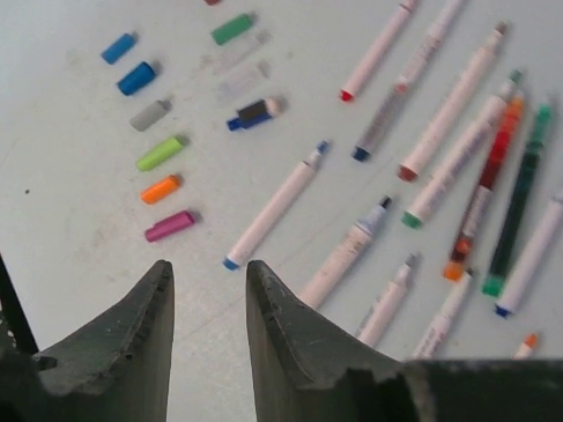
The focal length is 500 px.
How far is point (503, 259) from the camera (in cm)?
28.4
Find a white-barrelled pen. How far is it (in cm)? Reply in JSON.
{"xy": [439, 326], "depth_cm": 29.4}
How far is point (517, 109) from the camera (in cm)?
29.3
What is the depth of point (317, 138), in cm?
35.2
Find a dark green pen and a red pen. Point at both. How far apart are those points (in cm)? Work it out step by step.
Dark green pen: at (535, 142), depth ~ 28.6 cm
Red pen: at (481, 199), depth ~ 29.2 cm
Offset in the image plane ~ 4.4 cm
Depth offset = 29.2 - 28.6 = 0.6 cm
Straight-line distance = sqrt(offset in the image plane**2 + depth offset**2) = sqrt(4.4**2 + 0.6**2) = 4.4 cm
